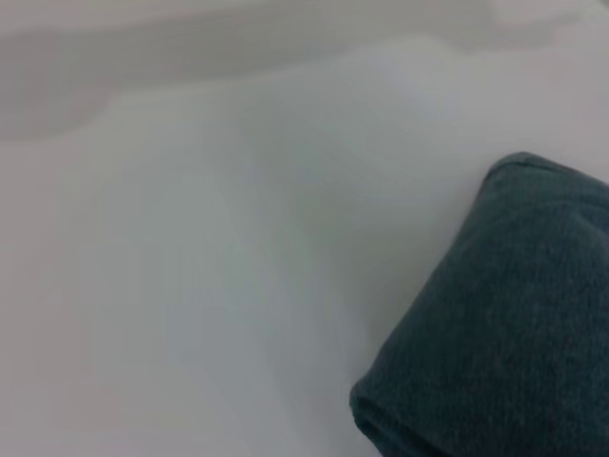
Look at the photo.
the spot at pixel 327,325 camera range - 25.0 cm
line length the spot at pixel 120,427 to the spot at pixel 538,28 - 31.0 cm
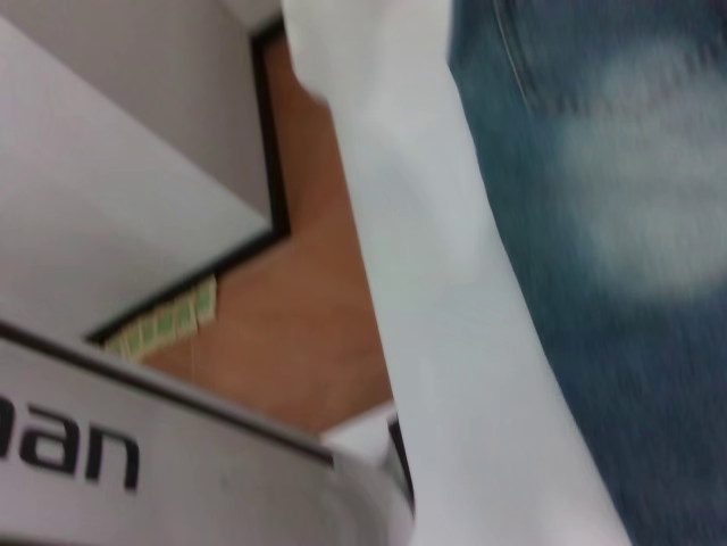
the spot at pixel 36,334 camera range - 49.3 cm
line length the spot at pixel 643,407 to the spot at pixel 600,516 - 4.8 cm
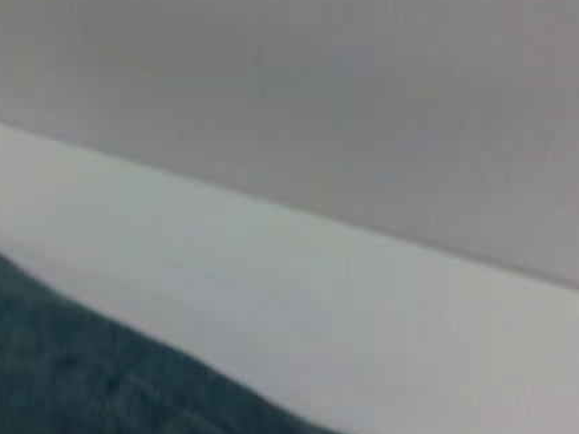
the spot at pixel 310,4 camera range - 28.0 cm
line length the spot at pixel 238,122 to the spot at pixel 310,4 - 7.5 cm
